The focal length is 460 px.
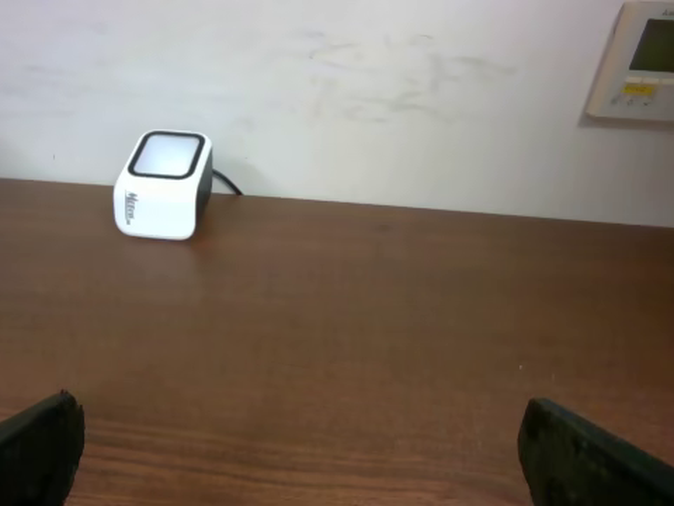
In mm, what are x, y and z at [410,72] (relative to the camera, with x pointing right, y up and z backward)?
(90, 223, -571)

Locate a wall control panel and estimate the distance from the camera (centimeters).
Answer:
(671, 59), 58.2 centimeters

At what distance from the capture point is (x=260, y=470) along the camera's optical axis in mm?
266

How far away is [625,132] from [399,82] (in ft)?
1.010

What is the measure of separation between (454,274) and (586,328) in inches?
5.03

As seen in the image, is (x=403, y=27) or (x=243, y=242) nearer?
(x=243, y=242)

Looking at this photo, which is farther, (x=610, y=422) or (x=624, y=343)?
(x=624, y=343)

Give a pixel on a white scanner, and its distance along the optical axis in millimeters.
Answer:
(164, 183), 473 millimeters

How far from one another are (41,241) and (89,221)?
0.201 feet

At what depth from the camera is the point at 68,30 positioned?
1.712 feet

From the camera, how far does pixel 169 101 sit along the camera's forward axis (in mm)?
570

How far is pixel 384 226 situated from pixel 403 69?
196 mm

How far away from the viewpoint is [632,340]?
42.6cm

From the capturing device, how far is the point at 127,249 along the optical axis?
46.9 cm

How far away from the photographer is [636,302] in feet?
1.594

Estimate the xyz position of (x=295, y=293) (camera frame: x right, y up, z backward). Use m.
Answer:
(-0.040, -0.038, -0.431)

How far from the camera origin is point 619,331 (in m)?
0.437

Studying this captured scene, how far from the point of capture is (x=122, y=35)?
20.79 inches

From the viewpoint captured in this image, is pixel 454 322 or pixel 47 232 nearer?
pixel 454 322
